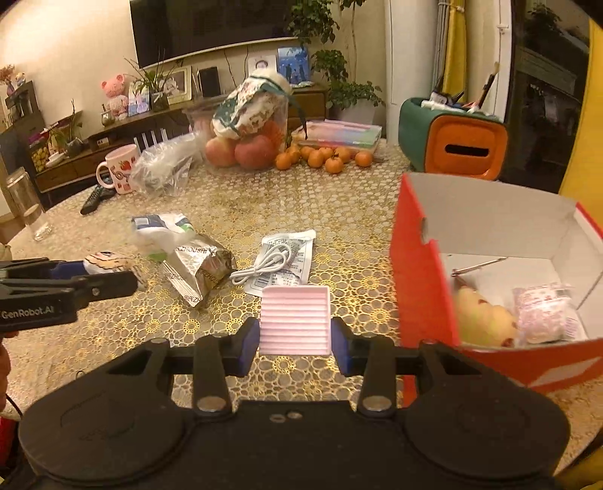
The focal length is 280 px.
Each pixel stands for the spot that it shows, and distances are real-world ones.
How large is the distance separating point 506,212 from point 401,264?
165 mm

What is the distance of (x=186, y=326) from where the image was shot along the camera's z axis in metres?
0.28

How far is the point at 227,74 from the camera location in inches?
64.09

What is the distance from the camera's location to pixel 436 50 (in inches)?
42.26

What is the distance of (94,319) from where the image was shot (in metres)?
0.29

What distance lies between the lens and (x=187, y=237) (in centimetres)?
31.5

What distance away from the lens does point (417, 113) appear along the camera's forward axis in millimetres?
415

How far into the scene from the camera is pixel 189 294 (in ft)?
0.94

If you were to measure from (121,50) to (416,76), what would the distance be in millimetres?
2040

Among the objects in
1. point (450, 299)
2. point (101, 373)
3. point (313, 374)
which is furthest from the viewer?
point (313, 374)

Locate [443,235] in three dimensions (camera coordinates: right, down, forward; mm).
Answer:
(181, -28, 311)

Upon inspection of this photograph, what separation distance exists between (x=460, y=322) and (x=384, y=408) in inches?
8.20

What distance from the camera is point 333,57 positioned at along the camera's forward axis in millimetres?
1403

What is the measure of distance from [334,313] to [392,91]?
5.425 feet

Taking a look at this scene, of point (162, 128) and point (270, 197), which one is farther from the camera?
point (162, 128)

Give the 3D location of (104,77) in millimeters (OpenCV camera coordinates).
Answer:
(-1488, -1407, 1458)

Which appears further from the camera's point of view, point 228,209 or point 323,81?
point 323,81

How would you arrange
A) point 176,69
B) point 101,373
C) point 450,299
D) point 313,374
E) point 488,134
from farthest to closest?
point 176,69 > point 488,134 > point 313,374 > point 450,299 > point 101,373

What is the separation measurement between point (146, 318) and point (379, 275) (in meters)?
0.28

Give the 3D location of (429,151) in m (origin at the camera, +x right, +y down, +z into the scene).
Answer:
(0.224, -0.179, 0.411)

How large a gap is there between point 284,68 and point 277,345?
6.468 ft

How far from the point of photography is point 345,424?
0.05 metres

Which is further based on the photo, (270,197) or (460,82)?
(460,82)
